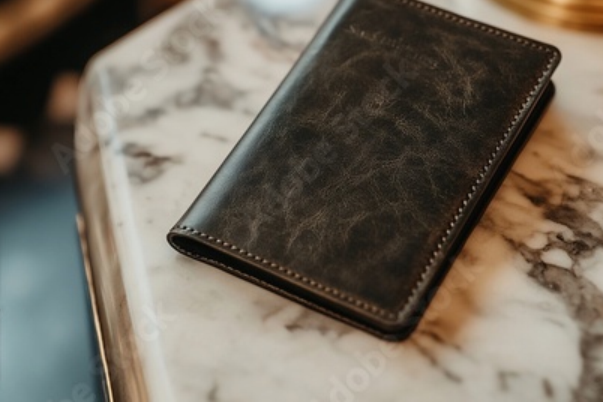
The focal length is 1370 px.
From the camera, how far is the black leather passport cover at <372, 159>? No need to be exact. 54 cm
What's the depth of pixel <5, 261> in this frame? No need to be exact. 70 cm
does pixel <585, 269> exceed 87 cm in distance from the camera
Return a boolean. false
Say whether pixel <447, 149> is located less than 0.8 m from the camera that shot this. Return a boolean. true
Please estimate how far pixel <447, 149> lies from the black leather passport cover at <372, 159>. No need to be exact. 3 cm
